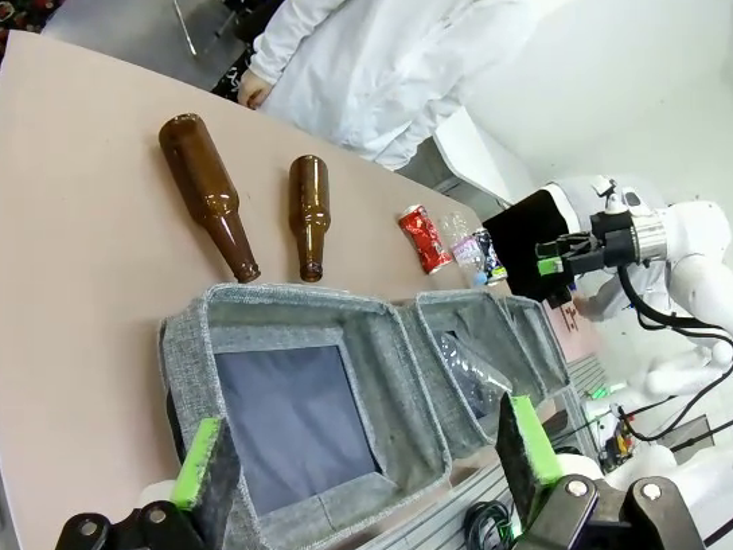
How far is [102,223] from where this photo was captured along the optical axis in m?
0.40

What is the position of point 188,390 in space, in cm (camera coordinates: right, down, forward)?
(-13.2, 8.6, 34.0)

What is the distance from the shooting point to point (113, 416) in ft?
1.08

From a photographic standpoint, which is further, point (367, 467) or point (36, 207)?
point (367, 467)

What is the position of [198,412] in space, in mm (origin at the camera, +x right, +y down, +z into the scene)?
(-122, 100, 332)

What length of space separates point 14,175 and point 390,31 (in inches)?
26.67

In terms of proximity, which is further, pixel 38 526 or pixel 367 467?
pixel 367 467

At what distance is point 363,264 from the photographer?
73.3cm

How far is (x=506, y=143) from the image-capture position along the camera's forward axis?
2.63m

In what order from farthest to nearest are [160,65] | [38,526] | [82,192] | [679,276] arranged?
[160,65] > [679,276] > [82,192] > [38,526]

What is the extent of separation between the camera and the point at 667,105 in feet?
8.86

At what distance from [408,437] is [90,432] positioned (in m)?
0.35

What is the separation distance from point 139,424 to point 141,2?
216.5cm

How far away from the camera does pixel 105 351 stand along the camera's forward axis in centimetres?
34.8

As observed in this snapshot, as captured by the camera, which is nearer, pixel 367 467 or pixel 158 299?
pixel 158 299

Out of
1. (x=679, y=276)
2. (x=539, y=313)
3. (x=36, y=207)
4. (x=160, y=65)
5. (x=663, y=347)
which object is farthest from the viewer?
(x=663, y=347)

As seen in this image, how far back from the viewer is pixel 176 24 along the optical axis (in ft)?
6.33

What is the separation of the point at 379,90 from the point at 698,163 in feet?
9.06

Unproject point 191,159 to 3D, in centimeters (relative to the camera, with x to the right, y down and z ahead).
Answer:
(-17.9, -12.0, 47.0)

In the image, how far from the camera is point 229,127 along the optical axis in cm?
61.3

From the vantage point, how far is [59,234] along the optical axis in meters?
0.35

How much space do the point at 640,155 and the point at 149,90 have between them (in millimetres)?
3135

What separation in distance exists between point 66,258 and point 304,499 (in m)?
0.31
